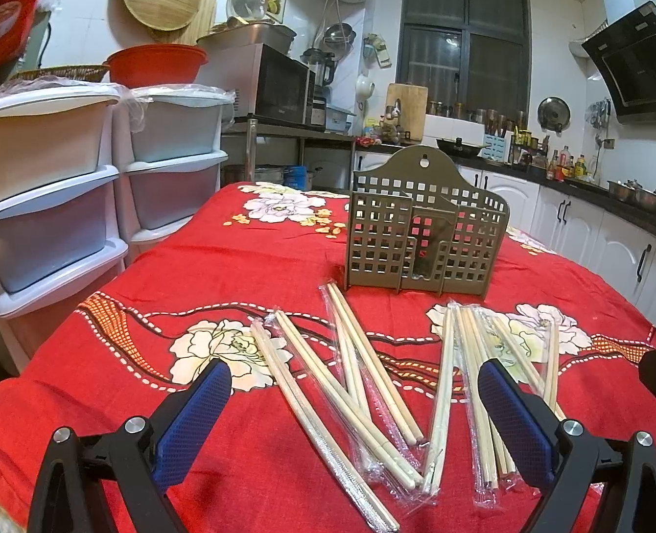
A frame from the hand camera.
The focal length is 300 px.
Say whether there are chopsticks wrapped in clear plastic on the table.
Yes, several wrapped bundles of chopsticks are lying on the table.
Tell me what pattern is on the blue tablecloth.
The tablecloth is red, with a floral pattern.
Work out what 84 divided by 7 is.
84 divided by 7 is 12.
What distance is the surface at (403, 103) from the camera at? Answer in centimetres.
210.4
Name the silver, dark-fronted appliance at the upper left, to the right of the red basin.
It is a microwave oven.
